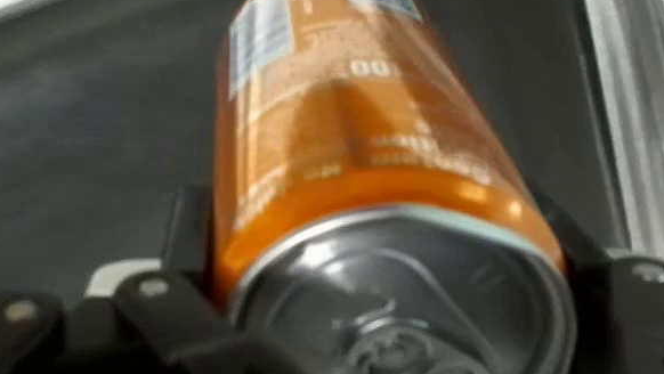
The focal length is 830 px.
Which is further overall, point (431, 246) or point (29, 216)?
point (29, 216)

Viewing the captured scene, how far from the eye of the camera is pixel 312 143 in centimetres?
14.0

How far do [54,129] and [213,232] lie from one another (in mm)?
297

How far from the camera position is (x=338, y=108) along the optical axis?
0.146m

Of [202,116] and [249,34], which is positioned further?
[202,116]

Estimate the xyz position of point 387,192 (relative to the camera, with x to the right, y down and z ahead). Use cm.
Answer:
(0.8, 0.1, 12.9)

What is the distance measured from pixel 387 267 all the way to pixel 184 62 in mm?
299

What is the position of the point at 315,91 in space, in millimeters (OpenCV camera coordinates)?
(-3, -17, 152)

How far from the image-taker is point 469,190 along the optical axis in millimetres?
132

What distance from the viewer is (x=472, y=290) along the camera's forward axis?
135 mm

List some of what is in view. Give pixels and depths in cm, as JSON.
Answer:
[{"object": "orange cylindrical can", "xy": [365, 112], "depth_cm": 14.4}]

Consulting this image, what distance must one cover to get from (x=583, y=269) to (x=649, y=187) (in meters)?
0.197

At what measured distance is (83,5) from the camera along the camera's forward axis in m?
0.386

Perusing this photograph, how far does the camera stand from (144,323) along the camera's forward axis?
112 millimetres

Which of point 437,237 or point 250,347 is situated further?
point 437,237

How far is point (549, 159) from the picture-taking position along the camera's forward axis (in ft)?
1.199

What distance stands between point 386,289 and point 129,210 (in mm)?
331

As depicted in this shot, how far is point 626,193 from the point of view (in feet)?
1.066
